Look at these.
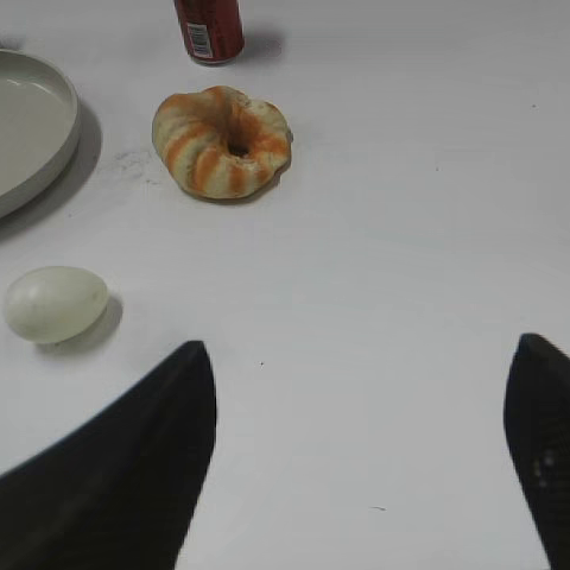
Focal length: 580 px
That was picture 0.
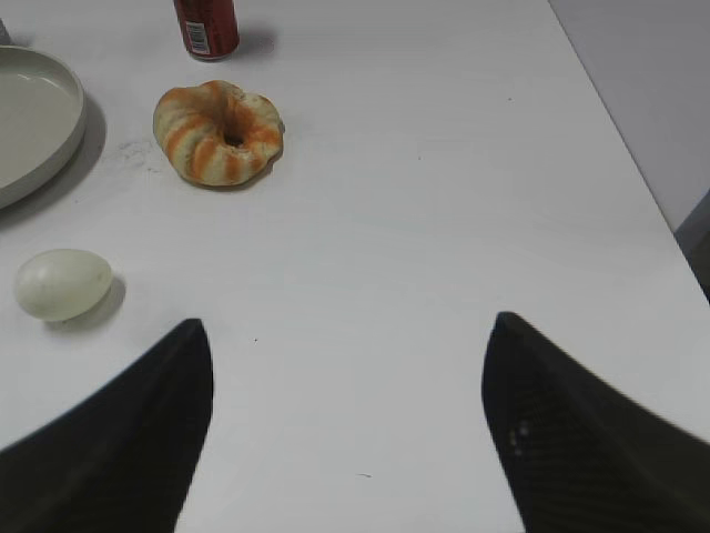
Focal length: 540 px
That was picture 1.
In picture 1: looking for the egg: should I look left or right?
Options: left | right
left
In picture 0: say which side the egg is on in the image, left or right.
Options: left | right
left
